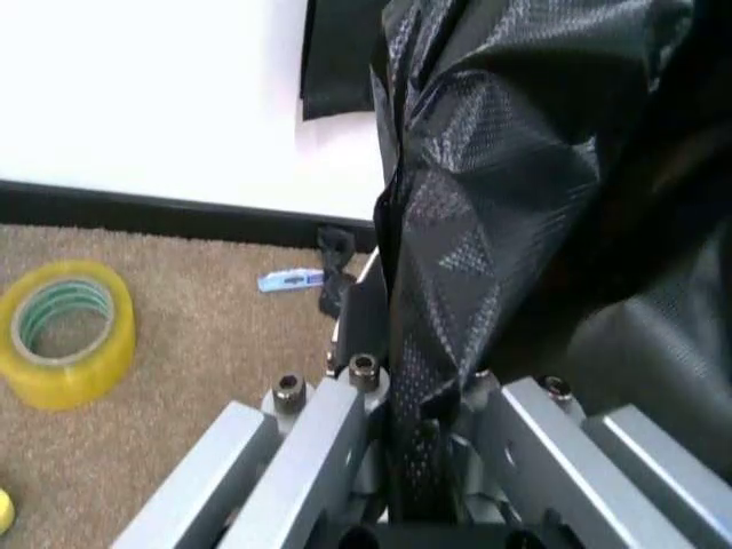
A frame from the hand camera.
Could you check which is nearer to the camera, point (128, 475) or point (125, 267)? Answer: point (128, 475)
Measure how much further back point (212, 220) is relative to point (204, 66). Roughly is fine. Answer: approx. 12 centimetres
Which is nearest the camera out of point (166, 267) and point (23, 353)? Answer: point (23, 353)
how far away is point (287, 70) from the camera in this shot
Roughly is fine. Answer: approx. 43 centimetres
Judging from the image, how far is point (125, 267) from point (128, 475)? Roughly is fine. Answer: approx. 21 centimetres
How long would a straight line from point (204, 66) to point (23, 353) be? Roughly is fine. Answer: approx. 29 centimetres
